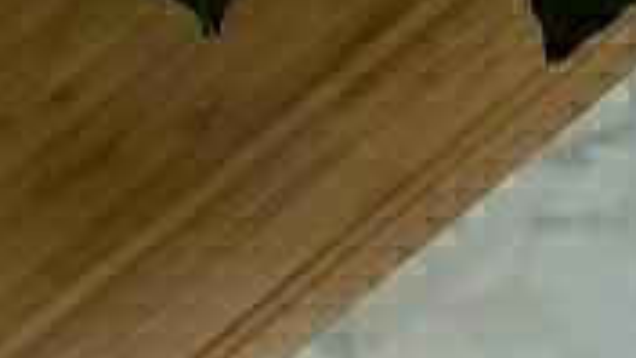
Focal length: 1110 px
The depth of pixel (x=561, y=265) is 18.2 inches.
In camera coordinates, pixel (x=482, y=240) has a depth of 18.1 inches.
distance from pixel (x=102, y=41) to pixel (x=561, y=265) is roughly 8.0 inches
